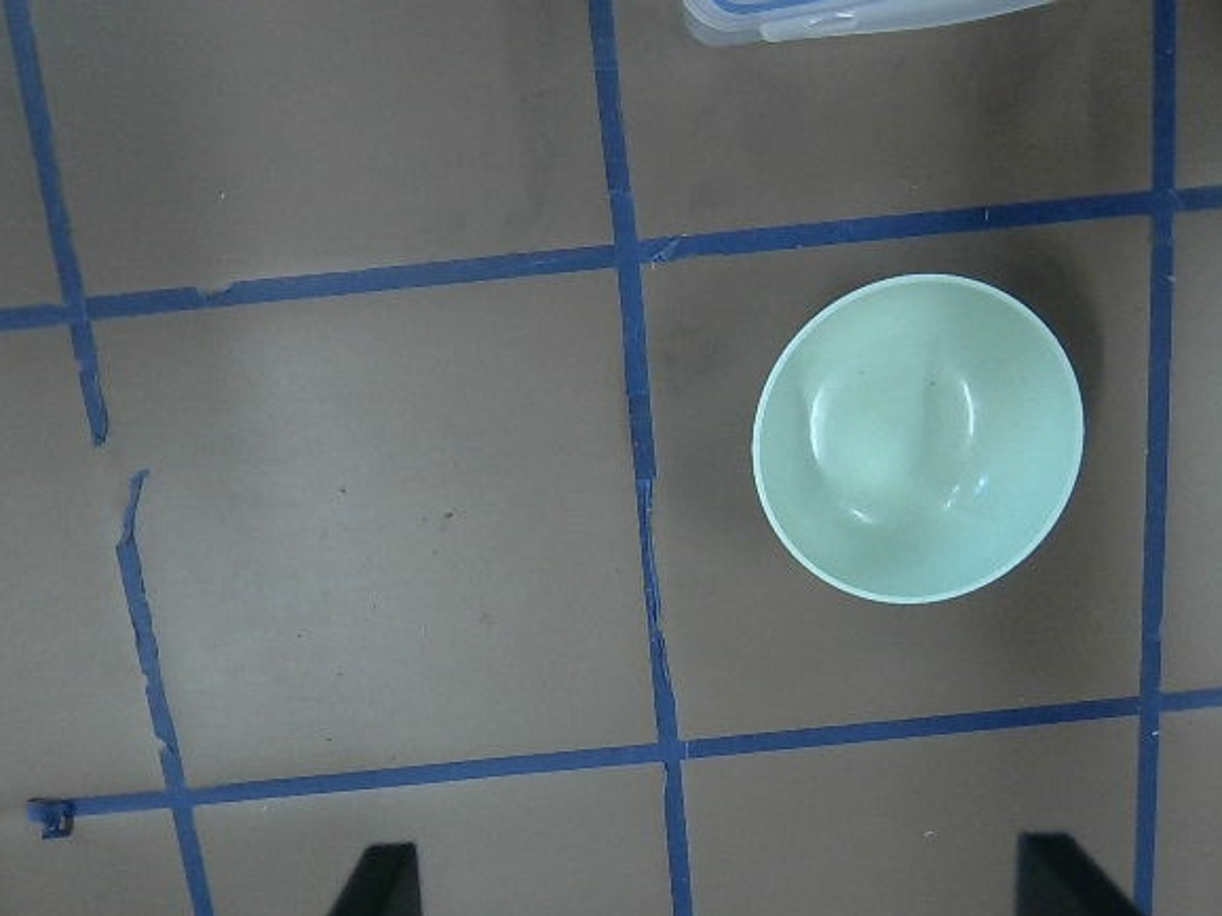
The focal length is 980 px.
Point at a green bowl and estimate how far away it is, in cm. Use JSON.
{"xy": [919, 431], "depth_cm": 45.2}
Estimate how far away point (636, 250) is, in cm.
43.6
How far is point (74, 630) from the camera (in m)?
0.47
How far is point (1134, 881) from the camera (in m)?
0.51
